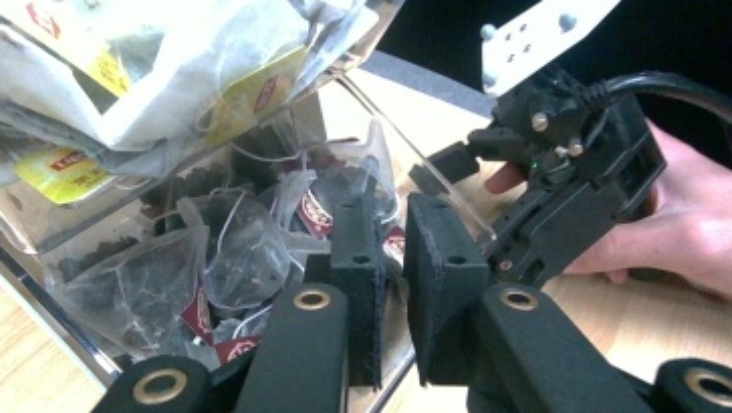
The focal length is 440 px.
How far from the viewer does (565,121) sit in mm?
172

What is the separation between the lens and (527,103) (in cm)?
18.3

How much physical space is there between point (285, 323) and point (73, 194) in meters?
0.067

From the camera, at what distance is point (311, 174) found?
0.167m

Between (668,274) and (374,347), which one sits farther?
(668,274)

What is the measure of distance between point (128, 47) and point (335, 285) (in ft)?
0.197

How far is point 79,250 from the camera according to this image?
0.137m

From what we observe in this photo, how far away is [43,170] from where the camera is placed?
0.106 metres

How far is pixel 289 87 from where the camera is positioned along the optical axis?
12.5 cm

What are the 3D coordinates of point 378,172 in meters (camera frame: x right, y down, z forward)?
(0.005, -0.014, 0.178)

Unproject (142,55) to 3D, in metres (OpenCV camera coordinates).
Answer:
(-0.043, -0.029, 0.084)

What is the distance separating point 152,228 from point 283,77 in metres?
0.078

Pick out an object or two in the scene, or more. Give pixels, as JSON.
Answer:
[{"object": "red-and-white tea bag tag", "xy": [396, 244]}]

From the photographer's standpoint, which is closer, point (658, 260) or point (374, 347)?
point (374, 347)

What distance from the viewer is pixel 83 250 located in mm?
138

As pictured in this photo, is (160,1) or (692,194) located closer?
(160,1)

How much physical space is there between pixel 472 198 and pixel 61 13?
0.837ft

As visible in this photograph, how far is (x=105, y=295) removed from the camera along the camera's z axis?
13.0 centimetres
